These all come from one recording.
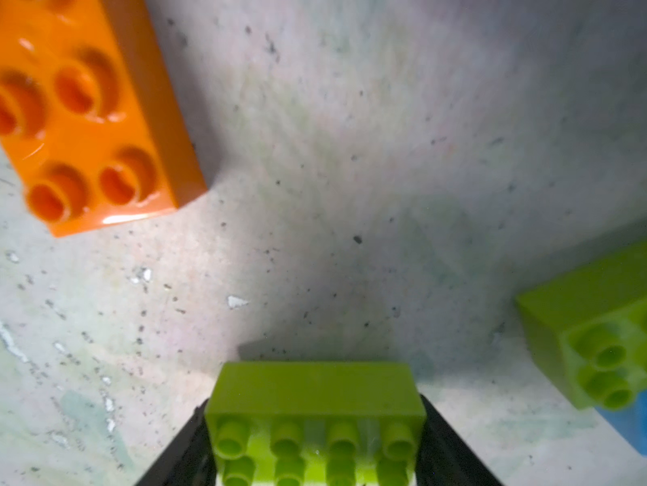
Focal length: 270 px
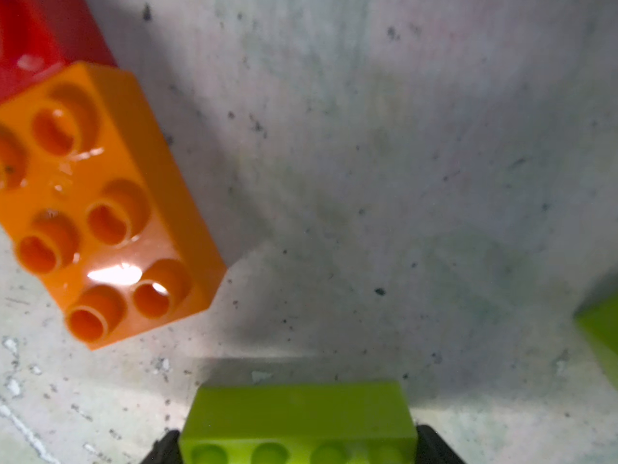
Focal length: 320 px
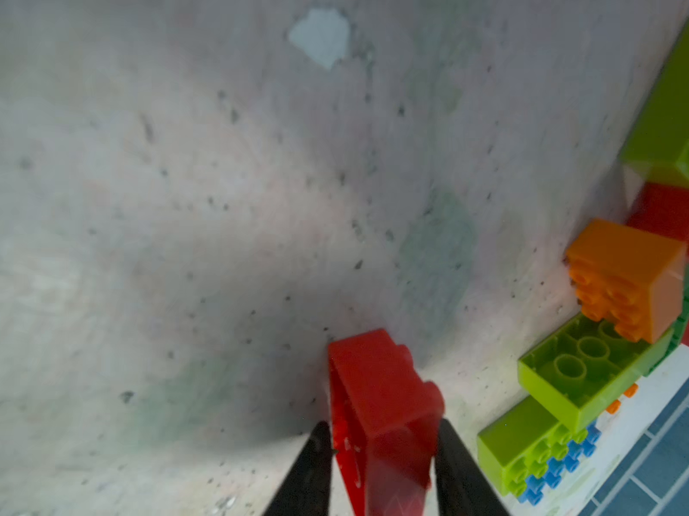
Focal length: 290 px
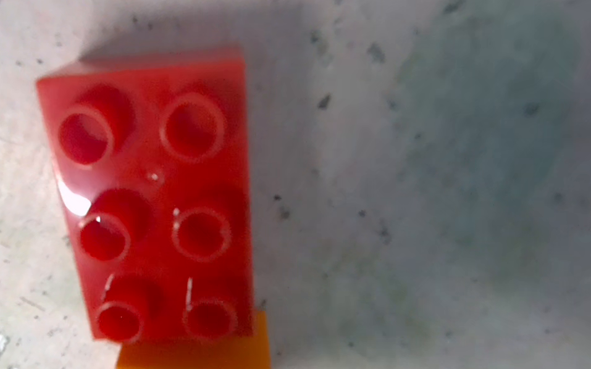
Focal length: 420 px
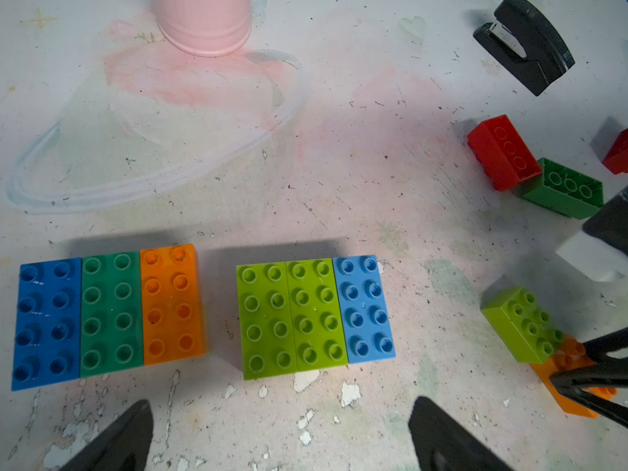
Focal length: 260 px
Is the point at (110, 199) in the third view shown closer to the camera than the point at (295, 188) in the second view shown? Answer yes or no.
yes
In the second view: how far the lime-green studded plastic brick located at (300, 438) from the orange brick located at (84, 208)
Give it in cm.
roughly 7.2cm
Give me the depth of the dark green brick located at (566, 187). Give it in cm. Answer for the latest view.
roughly 28.0cm
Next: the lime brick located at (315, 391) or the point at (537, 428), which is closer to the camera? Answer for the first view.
the lime brick located at (315, 391)
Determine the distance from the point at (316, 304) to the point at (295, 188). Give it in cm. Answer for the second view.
roughly 3.1cm
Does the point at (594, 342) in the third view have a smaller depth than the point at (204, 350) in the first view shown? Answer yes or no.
no
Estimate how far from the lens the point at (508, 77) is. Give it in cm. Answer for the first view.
roughly 7.0cm
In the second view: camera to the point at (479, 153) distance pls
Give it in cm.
roughly 7.9cm
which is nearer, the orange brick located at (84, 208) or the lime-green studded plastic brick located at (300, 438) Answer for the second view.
the orange brick
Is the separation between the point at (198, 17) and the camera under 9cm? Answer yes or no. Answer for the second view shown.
yes
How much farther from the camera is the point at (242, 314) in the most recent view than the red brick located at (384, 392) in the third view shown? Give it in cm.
7.9cm
